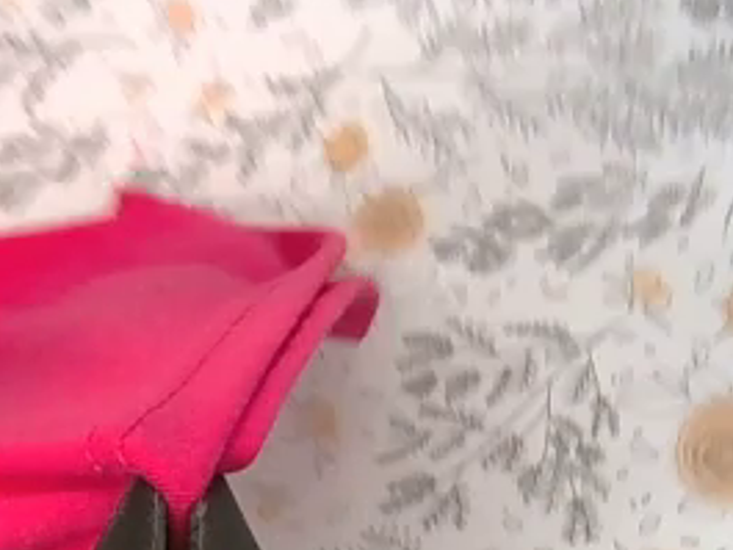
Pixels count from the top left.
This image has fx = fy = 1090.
Work out how far pixel (239, 493) is from the camera's viewpoint. Answer: 44.7 centimetres
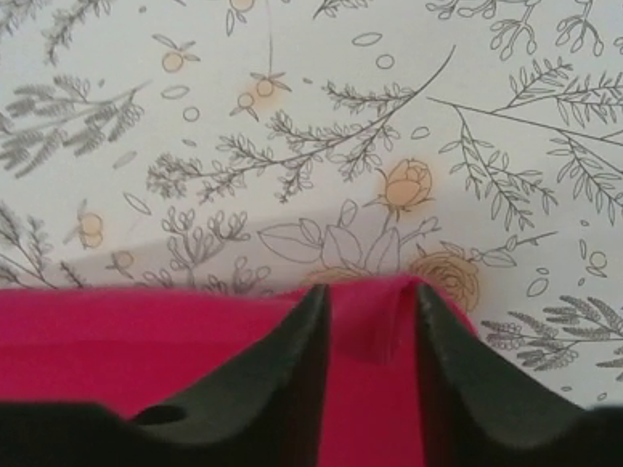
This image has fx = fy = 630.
Work out how far pixel (24, 336) is from the camera's viewpoint. Answer: 25.8 centimetres
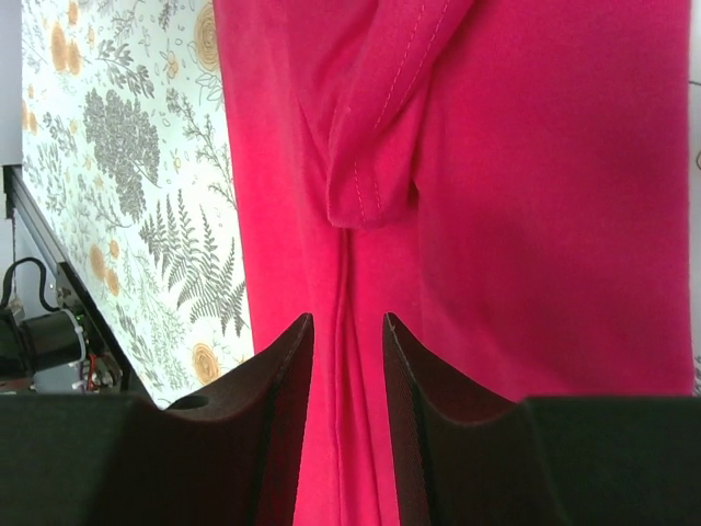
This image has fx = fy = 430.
Work out how far pixel (424, 217) is from the camera's viewpoint. Answer: 18.6 centimetres
